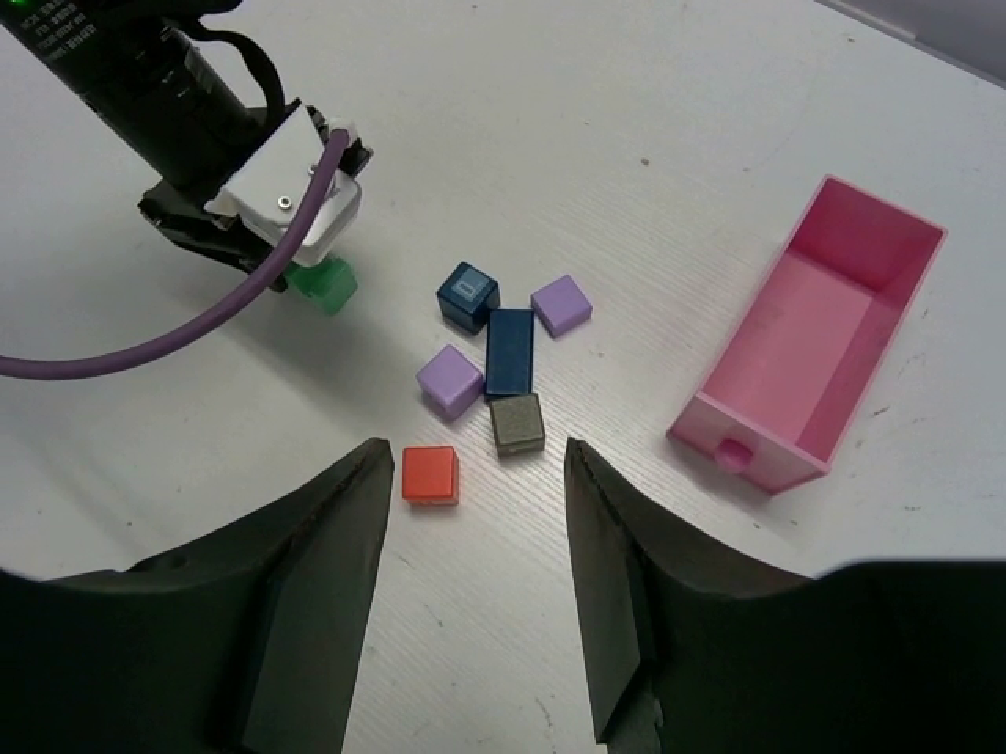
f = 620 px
Imagine someone sliding the open pink box near column 810, row 354 over to the blue cube near column 467, row 292. Right or left, in the image?
Left

As the camera sees it, how much left or right, up or down, and forward or back does the long dark blue block near column 511, row 351 need to travel to get to the grey-brown cube near column 517, row 426? (in meters) No need to be exact.
Right by 0.00 m; down by 0.05 m; back by 0.03 m

Is the red cube near column 428, row 473 on the right-hand or left-hand side of the open pink box near column 810, row 354 in this picture?
Left

Is the grey-brown cube near column 517, row 426 wider than 0.012 m in width? Yes or no?
Yes

To land on the grey-brown cube near column 517, row 426, should the blue cube near column 467, row 292 move up or down on screen?
Down

